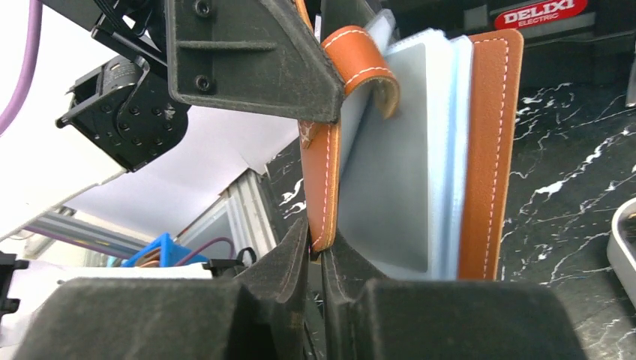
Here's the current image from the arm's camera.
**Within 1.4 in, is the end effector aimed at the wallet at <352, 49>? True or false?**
false

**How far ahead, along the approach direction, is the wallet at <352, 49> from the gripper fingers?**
2.2 cm

